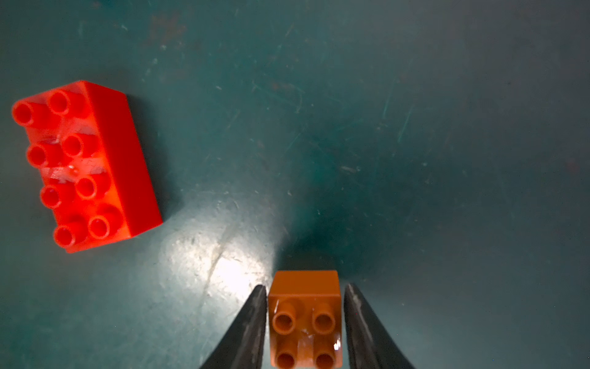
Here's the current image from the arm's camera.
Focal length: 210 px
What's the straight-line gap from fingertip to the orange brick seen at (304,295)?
Close to 0.018 meters.
